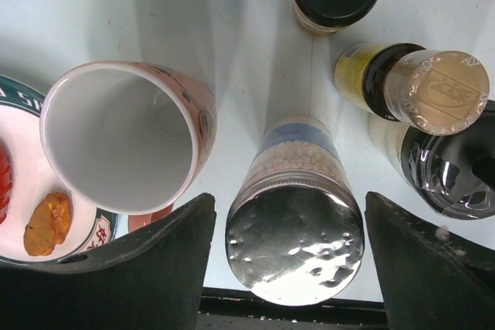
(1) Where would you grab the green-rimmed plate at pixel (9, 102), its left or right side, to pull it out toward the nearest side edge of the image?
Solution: left
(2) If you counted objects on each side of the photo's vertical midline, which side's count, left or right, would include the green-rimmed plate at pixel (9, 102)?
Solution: left
